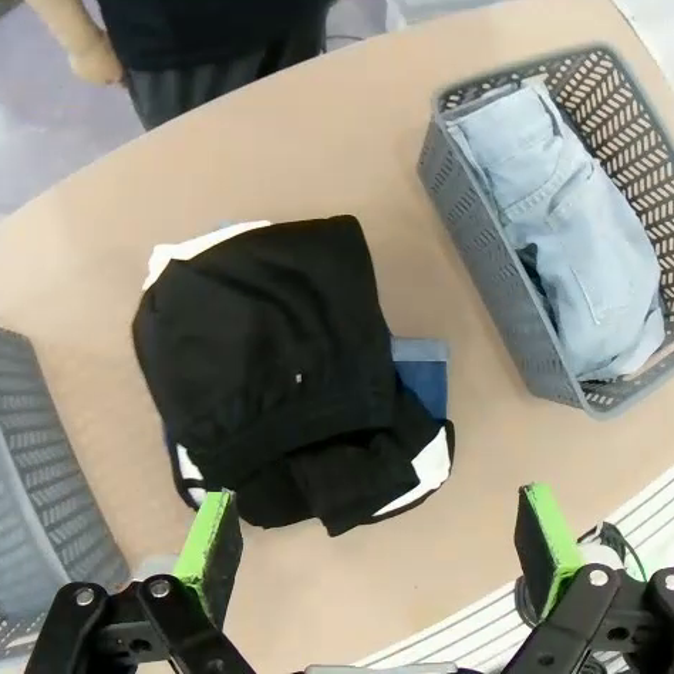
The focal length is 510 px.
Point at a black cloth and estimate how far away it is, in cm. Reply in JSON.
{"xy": [263, 347], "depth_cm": 36.6}
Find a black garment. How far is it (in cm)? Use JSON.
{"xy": [162, 30], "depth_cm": 52.0}
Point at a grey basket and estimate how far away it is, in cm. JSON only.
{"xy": [589, 83], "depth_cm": 46.2}
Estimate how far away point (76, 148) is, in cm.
134.0
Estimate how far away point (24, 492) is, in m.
0.33
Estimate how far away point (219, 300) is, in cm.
35.8
